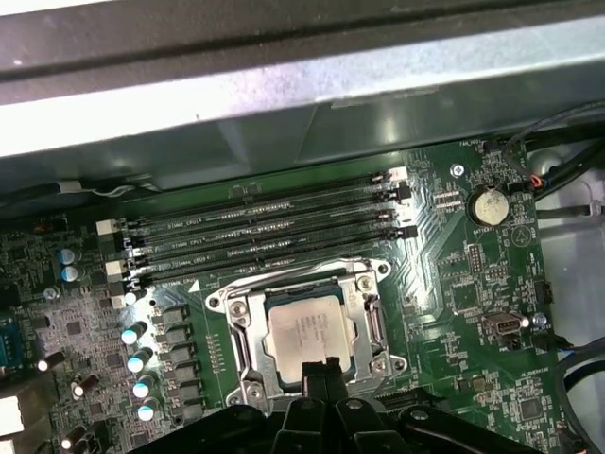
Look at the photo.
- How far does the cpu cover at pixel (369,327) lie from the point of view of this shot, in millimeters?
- Approx. 203 mm.
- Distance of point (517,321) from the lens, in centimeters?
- Approx. 20.4 cm.
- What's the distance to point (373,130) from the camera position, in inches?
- Approx. 5.7 in.
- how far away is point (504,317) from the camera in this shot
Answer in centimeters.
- Approx. 20.7 cm.
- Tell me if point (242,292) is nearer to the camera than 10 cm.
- No.
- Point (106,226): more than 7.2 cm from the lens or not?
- Yes.
